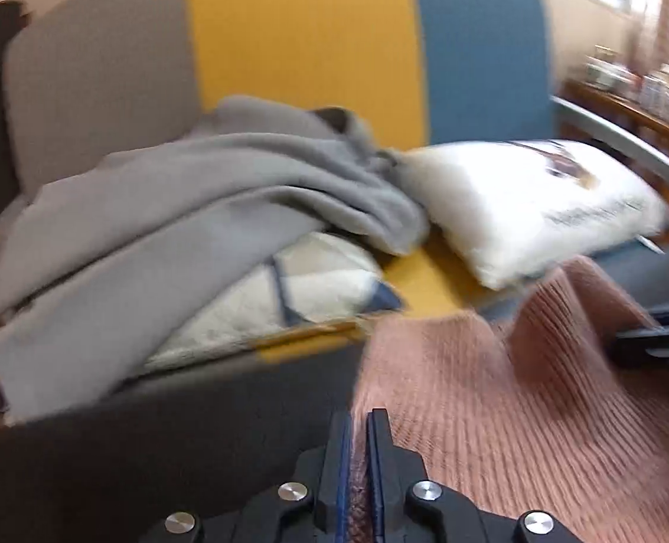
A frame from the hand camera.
Q1. Give me the depth of the spot at 286,28. Say it as you would aloud.
A1. forty-nine centimetres

Q2. How far is the spot at 225,255 from the spot at 505,419? Say it as you would aloud.
A2. thirty centimetres

Q3. Which is at a greater distance from the camera, the spot at 225,255 or the spot at 481,361?
A3. the spot at 225,255

Q4. So how far away from us is the spot at 260,425 in this picture? Say it as you would aloud.
A4. fourteen centimetres

Q5. Next, the distance between the spot at 286,28 and the spot at 400,228. Say it as you would aloud.
A5. thirty-eight centimetres

